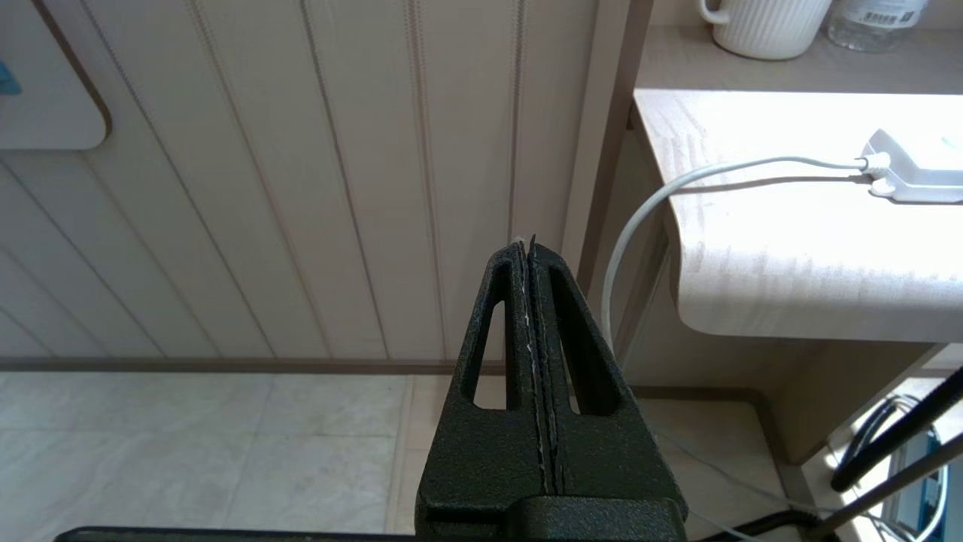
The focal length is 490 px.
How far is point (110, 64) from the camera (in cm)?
55.9
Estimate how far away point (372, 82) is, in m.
0.58
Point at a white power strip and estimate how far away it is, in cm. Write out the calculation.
Position in the image: (921, 179)
Endpoints: (913, 129), (913, 201)
Apparent size = 201 - 129 = 72 px
Actual size ≈ 4.7 cm
Distance from the camera = focal length · actual size / apparent size = 490 · 4.7 / 72 = 32.0 cm
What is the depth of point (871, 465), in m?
0.78
